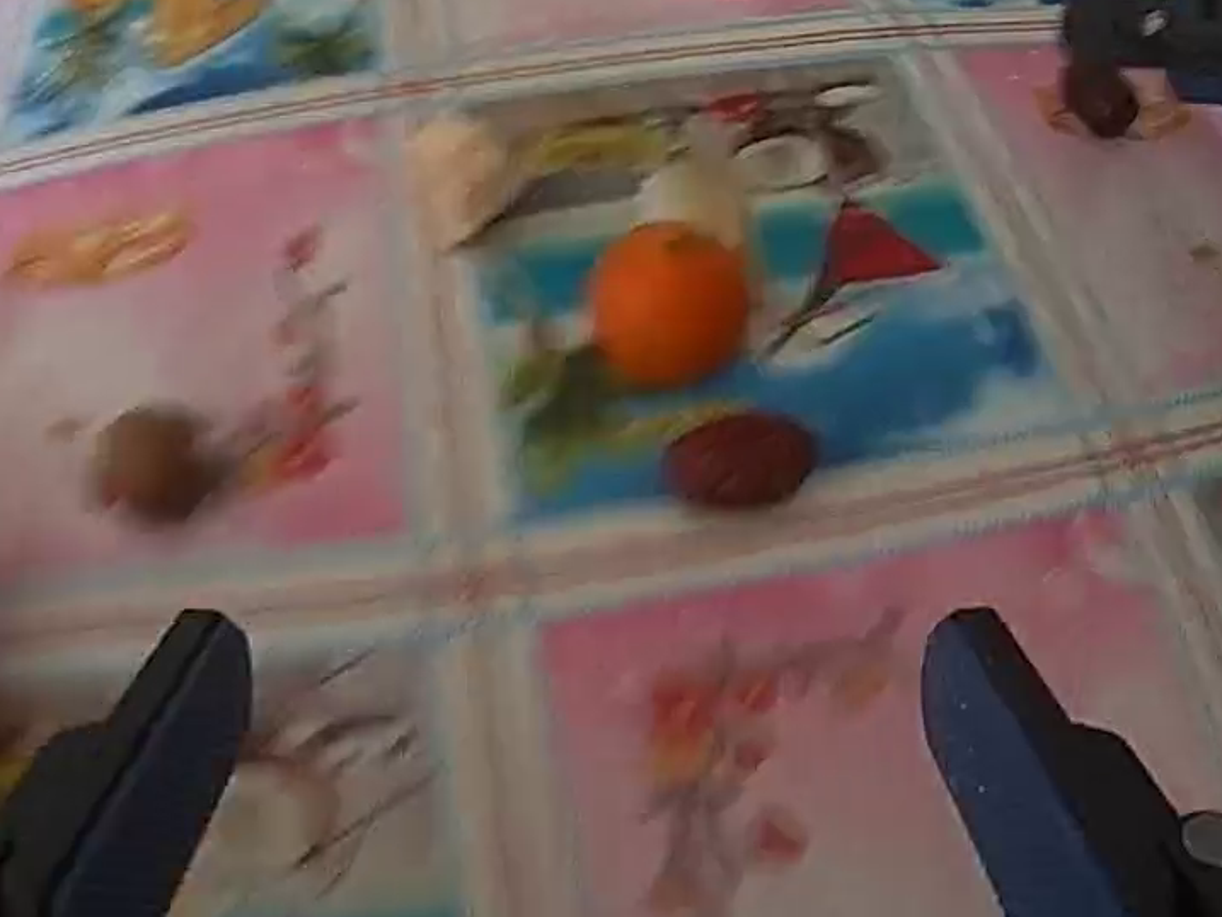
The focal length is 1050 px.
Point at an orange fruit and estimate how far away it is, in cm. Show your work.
Pixel: (663, 297)
Edge pixels: (669, 222), (669, 387)
Span in pixels = 387 - 222 = 165 px
Actual span: about 3.3 cm
Depth = focal length * actual span / span in pixels = 1050 * 3.3 / 165 = 21.0 cm
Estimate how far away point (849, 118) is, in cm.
27.0
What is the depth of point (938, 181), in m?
0.256
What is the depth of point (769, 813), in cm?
16.6
